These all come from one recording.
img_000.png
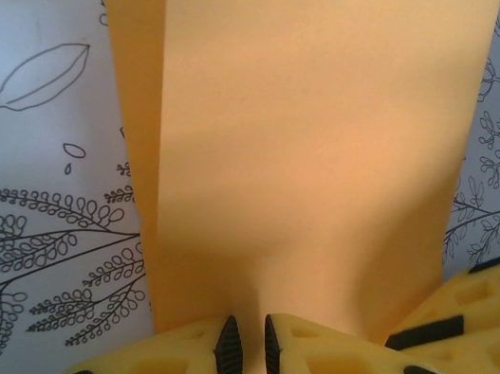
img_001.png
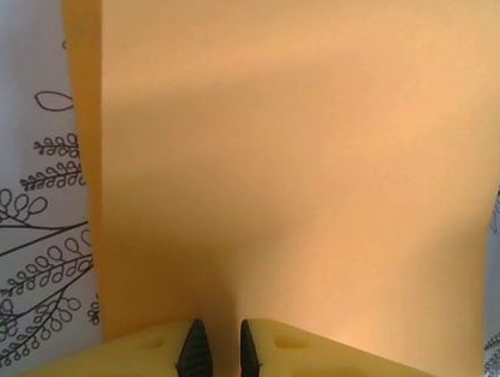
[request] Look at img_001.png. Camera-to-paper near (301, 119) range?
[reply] ~9.7 centimetres
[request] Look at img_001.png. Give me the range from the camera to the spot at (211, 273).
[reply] ~9.2 centimetres
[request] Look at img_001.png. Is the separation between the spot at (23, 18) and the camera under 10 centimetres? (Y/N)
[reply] Y
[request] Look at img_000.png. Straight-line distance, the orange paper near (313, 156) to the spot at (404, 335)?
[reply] ~5.7 centimetres
